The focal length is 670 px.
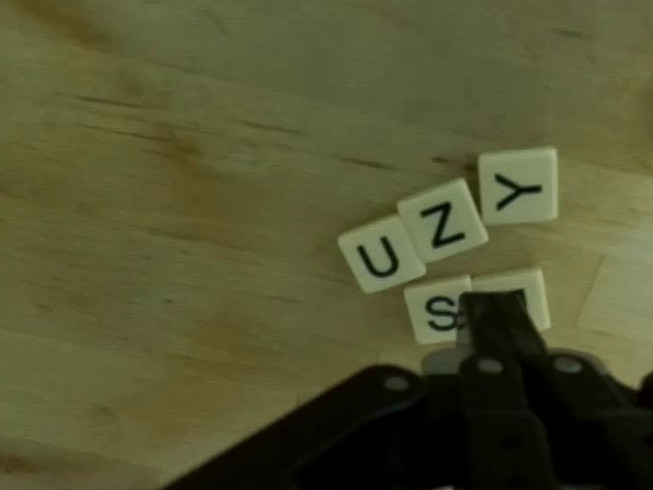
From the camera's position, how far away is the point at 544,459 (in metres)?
0.090

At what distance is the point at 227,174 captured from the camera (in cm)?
18.1

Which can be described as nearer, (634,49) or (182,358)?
(634,49)

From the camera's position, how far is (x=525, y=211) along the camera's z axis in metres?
0.167

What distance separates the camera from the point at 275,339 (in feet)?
0.665

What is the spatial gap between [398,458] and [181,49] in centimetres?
11.0

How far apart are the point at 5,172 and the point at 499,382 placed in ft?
0.482

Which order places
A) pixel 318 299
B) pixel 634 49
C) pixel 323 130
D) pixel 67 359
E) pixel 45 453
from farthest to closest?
1. pixel 45 453
2. pixel 67 359
3. pixel 318 299
4. pixel 323 130
5. pixel 634 49

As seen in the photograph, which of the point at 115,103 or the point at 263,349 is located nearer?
the point at 115,103

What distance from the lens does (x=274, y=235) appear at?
0.187 meters

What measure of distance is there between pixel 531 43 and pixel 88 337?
15.5 cm

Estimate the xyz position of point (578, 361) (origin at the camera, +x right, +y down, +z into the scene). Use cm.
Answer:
(4.8, 2.2, 12.5)

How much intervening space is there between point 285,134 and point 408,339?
6.9 centimetres

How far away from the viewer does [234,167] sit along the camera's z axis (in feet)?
0.588

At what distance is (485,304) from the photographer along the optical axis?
0.510 feet

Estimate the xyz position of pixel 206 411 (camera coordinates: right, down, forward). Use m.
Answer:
(-0.039, 0.055, 0.220)

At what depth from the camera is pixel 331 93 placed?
166 millimetres

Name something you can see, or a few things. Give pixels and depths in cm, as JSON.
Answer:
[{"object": "letter tiles", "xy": [442, 221], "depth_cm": 17.1}]
